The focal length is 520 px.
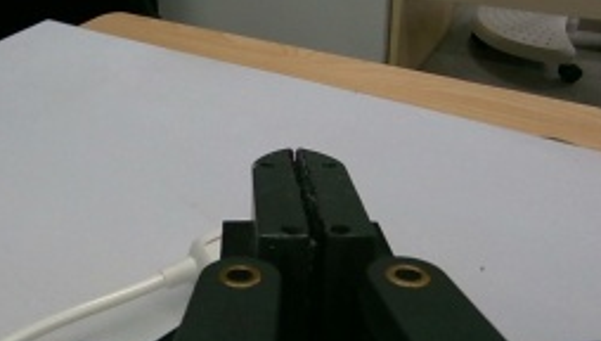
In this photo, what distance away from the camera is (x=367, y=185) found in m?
0.326

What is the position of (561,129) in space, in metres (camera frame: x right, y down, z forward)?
(0.192, -0.031, 0.398)

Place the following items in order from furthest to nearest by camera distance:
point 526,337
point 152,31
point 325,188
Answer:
point 152,31 → point 526,337 → point 325,188

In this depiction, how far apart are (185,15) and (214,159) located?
148.6cm

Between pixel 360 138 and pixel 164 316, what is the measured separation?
18.6 centimetres

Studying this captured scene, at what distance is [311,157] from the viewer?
0.359 feet

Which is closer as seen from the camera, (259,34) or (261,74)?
(261,74)

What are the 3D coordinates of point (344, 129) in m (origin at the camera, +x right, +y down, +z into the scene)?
(0.031, -0.030, 0.380)

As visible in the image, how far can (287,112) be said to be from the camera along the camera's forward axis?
15.75 inches

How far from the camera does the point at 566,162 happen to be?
1.117 ft

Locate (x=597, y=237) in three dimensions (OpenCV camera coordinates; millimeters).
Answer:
(156, 35, 289)

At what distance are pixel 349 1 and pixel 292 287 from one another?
1483mm

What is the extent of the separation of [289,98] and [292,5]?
1207mm

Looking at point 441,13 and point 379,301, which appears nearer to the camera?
point 379,301

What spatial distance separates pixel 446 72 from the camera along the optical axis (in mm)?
1692

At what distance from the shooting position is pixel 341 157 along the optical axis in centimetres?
35.1

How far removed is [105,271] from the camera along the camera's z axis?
27.3 centimetres

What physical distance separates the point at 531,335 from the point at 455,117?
184 mm

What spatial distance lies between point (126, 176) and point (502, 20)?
1721 millimetres

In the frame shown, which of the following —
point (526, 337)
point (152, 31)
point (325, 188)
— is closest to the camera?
point (325, 188)

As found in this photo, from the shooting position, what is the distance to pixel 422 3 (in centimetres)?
156.3

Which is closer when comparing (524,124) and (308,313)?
(308,313)

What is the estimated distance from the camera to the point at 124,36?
0.582m
